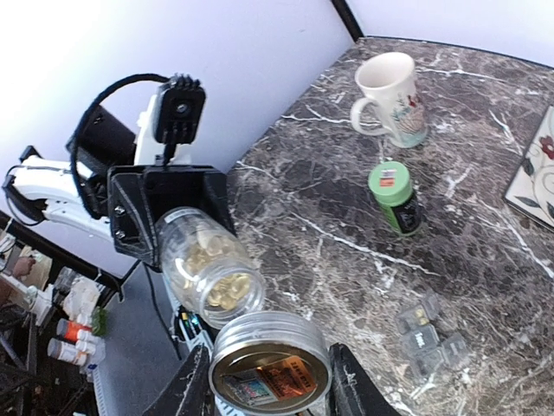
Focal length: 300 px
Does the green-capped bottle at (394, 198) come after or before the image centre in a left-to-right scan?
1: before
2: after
2
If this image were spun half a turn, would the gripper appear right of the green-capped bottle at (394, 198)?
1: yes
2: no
1
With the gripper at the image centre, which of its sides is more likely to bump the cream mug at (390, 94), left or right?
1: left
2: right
2
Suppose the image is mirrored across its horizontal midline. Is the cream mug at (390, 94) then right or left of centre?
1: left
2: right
2
